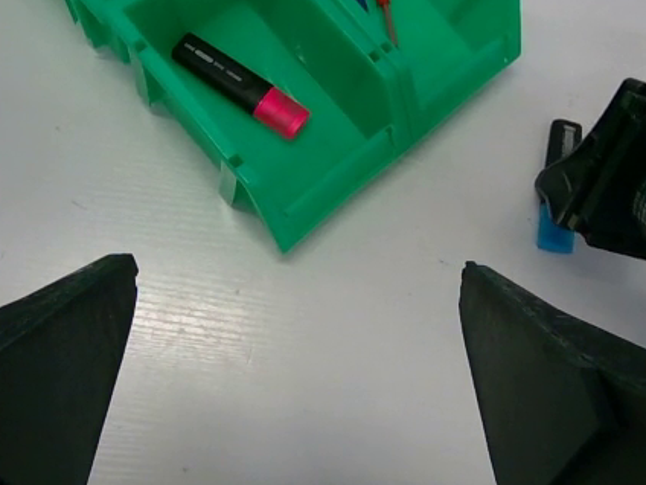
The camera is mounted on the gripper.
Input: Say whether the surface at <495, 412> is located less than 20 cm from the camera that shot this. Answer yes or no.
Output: yes
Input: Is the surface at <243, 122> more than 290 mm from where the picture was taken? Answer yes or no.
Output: yes
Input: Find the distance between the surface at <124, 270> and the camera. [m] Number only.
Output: 0.143
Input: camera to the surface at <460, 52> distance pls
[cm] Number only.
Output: 46.7
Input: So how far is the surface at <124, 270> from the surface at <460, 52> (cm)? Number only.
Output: 39.3
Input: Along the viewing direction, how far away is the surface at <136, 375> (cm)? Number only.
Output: 38.0
